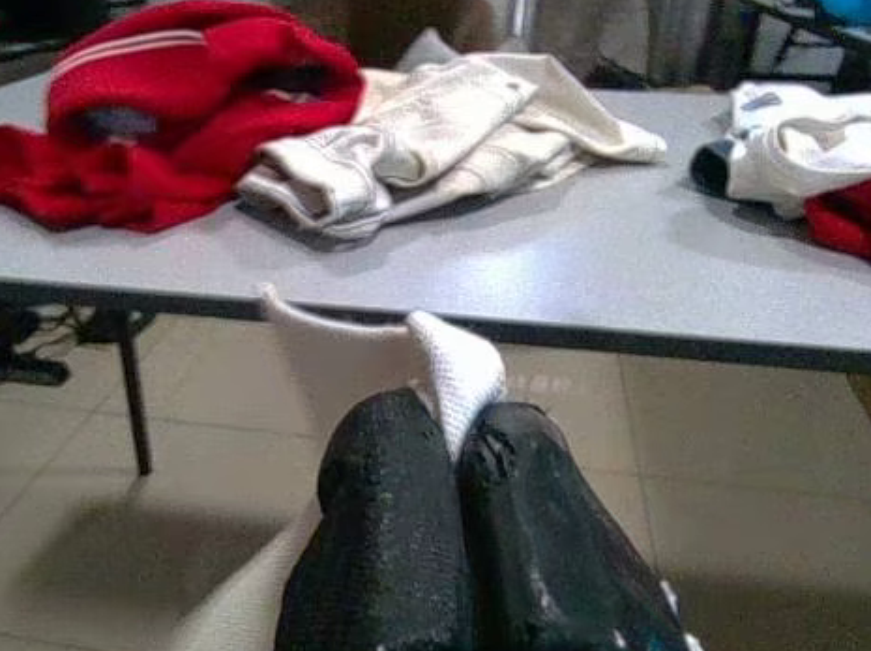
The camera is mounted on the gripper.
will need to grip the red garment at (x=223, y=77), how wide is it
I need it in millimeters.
142 millimeters
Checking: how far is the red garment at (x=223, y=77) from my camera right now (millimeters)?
546 millimeters
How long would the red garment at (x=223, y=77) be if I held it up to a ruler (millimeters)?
241 millimeters
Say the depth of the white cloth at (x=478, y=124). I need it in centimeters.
58.4 centimeters
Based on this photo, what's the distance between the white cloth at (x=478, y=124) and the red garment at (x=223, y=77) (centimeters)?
19.2 centimeters
